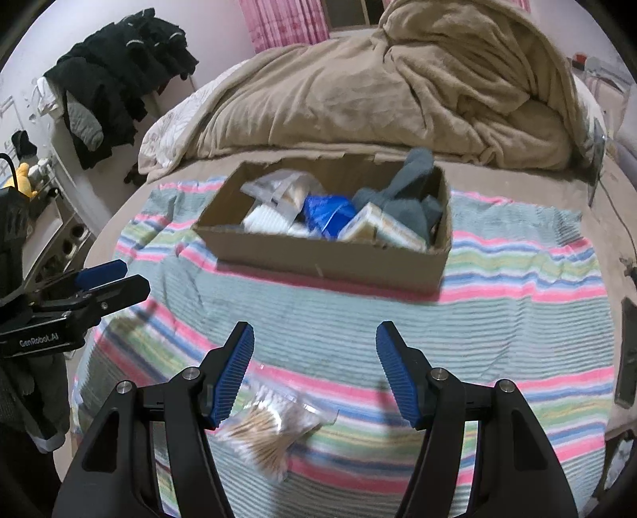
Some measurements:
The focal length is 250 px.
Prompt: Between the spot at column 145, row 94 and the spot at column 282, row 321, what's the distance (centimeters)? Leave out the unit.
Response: 175.1

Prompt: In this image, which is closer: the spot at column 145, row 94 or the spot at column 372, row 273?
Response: spot at column 372, row 273

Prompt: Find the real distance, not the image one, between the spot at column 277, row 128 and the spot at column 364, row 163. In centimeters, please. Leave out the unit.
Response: 30.8

